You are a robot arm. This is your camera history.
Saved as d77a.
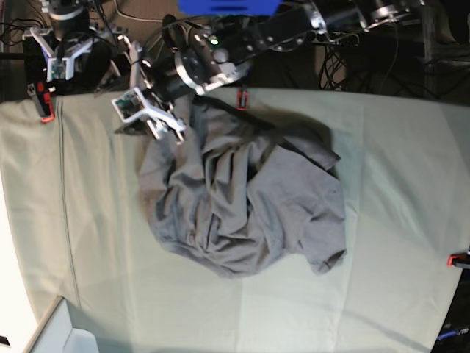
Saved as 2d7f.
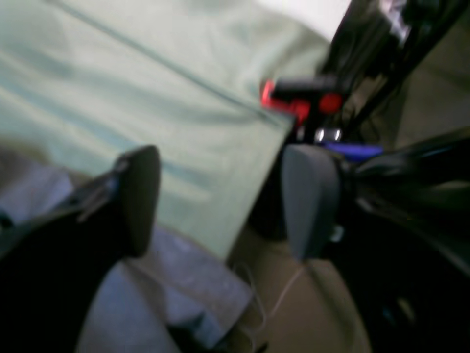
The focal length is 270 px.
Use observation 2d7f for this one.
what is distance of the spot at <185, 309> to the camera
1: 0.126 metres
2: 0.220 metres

2

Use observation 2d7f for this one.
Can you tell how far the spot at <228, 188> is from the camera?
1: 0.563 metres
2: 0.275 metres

2

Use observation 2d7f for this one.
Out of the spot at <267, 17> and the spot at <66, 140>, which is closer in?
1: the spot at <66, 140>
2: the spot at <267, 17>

1

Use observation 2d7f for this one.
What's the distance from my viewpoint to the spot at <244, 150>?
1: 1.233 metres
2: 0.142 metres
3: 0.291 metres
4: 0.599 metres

3

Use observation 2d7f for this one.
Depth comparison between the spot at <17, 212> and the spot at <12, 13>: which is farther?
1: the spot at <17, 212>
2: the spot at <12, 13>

2

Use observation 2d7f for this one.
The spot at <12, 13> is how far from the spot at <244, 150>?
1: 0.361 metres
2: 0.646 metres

1

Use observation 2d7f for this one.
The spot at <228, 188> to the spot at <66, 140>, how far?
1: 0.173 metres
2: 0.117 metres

1

